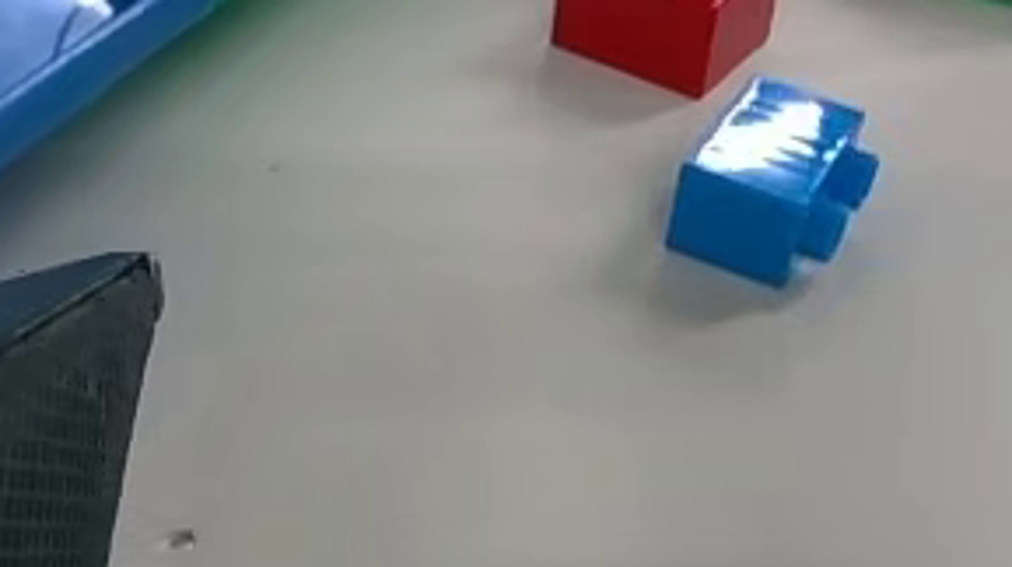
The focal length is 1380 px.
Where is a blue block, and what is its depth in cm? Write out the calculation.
Position in the image: (775, 183)
Edges: (694, 153), (851, 212)
Size in pixels = sqrt((851 - 694)^2 + (212 - 153)^2) = 168 px
Physical size ≈ 2.5 cm
Distance from the camera = focal length * physical size / size in pixels = 1380 * 2.5 / 168 = 20.5 cm
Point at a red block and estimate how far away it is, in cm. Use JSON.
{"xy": [663, 5], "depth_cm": 24.0}
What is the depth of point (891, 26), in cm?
27.4
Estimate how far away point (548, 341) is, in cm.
18.4
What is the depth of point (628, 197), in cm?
21.5
